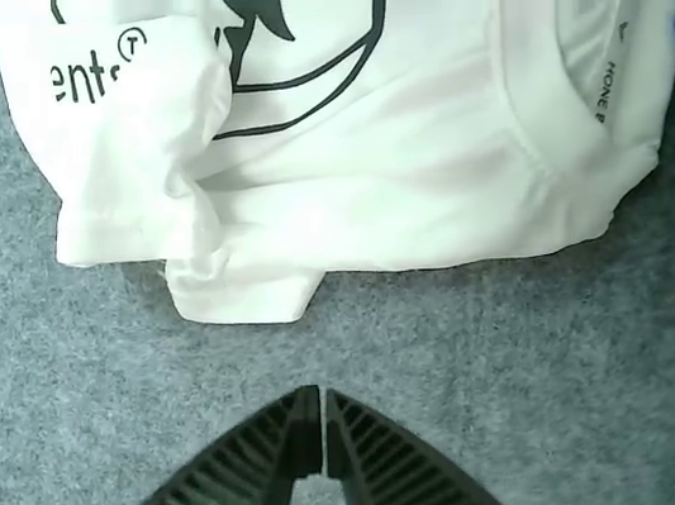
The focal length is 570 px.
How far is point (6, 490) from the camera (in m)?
0.275
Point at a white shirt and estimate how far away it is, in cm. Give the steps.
Position in the image: (369, 177)
Edge pixels: (34, 162), (657, 162)
Size in pixels = 657 - 34 = 623 px
True size ≈ 23.6 cm
Depth = focal length * true size / size in pixels = 570 * 23.6 / 623 = 21.6 cm
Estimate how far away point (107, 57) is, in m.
0.202
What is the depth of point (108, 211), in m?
0.195
